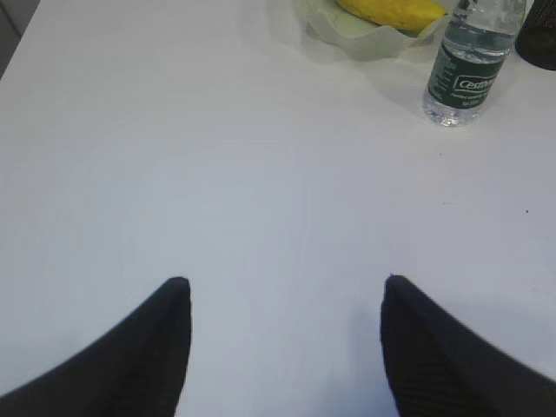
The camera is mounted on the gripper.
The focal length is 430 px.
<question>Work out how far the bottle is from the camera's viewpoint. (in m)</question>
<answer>0.391</answer>
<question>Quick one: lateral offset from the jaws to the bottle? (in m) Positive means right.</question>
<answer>+0.169</answer>
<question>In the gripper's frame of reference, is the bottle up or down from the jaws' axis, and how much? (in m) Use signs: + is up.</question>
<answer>+0.044</answer>
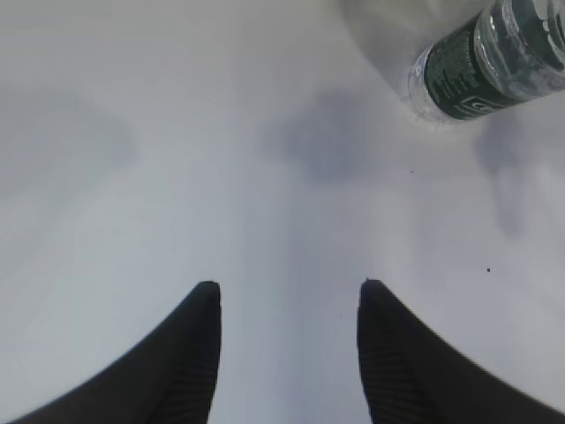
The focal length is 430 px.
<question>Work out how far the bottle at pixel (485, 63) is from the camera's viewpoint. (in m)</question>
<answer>0.236</answer>
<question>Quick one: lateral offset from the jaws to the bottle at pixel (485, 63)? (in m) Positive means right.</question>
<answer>+0.106</answer>
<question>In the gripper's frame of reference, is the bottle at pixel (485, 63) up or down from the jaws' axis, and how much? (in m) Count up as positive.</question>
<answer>+0.056</answer>
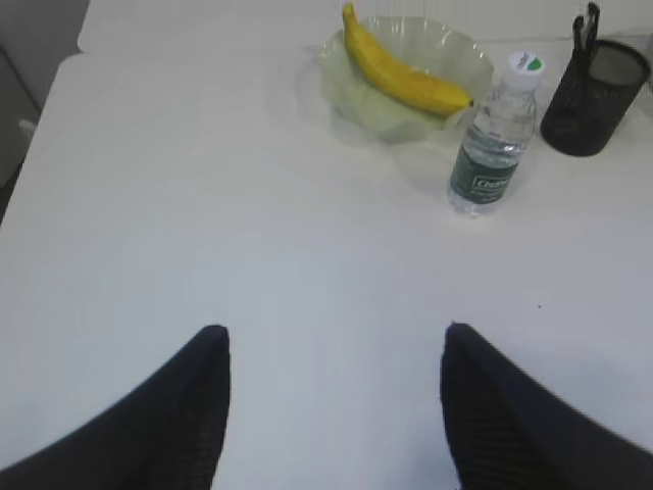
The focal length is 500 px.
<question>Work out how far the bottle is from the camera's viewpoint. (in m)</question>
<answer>0.471</answer>
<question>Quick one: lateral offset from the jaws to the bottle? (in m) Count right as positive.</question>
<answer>+0.153</answer>
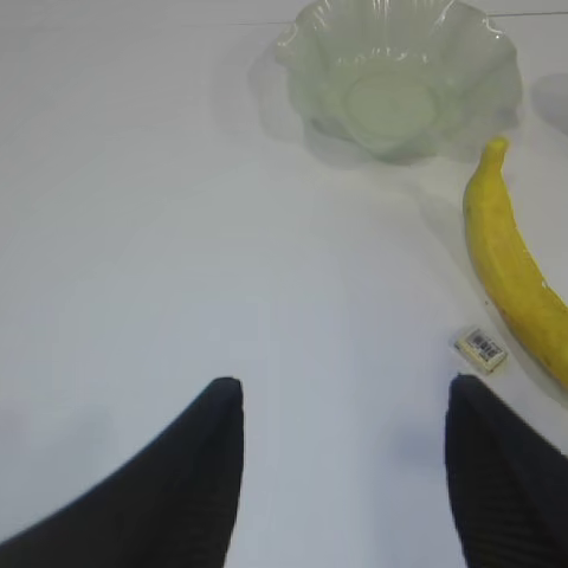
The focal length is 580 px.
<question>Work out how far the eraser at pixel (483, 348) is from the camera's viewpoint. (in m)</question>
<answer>0.424</answer>
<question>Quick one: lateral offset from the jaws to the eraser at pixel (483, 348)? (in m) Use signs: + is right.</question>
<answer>+0.104</answer>
